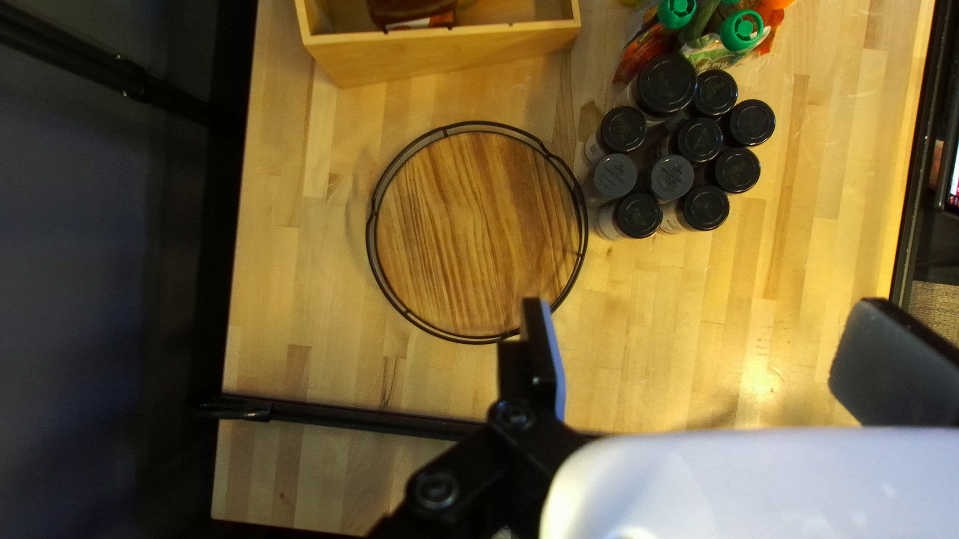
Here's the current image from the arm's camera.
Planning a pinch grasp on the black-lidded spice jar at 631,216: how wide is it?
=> 3.9 centimeters
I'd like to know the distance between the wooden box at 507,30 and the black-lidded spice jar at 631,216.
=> 21.9 centimeters
